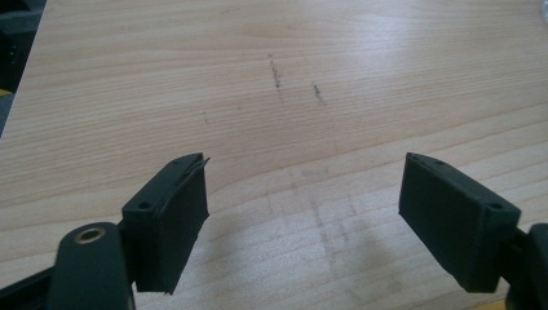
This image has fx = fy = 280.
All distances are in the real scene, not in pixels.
- If I drew a straight line from the point at (305, 101) to the point at (295, 156), how long would it be? A rough figure will do. Reply in plain English.
- Measured point to point, the point at (305, 101) and the point at (295, 156) are 4 cm apart.
- Can you tell how far the point at (194, 177) is from the camera? A rough figure will do. Reply in plain English.
- The point at (194, 177) sits 8 cm from the camera.
- How much further away from here is the point at (305, 101) than the point at (372, 189)? A rough figure will do. Reply in plain English.
- Measured from the camera, the point at (305, 101) sits behind the point at (372, 189) by 3 cm.
- checking depth order, the point at (228, 293) or the point at (450, 30) nearer the camera? Reply in plain English.
- When the point at (228, 293) and the point at (450, 30) are compared by distance to the camera, the closer is the point at (228, 293).
